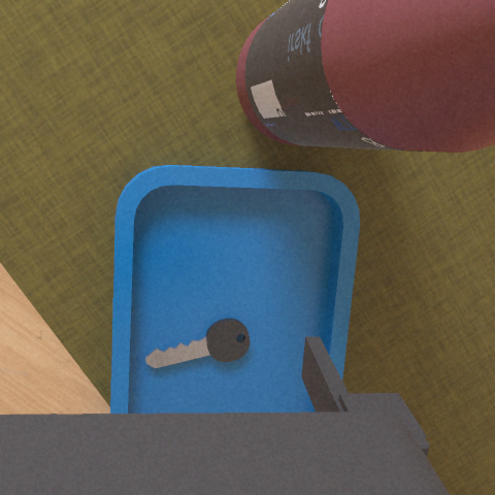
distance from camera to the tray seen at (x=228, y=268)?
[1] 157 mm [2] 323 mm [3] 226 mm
[3]

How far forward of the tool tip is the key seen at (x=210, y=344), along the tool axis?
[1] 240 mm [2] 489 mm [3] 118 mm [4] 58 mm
[4]

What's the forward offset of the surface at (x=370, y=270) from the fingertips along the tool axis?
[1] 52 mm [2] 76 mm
[2]

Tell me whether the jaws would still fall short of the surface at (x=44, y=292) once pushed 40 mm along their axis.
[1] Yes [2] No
[1]

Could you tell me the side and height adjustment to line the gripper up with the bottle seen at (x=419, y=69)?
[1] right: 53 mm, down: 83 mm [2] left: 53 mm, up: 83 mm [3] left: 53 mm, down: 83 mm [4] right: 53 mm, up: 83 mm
[4]

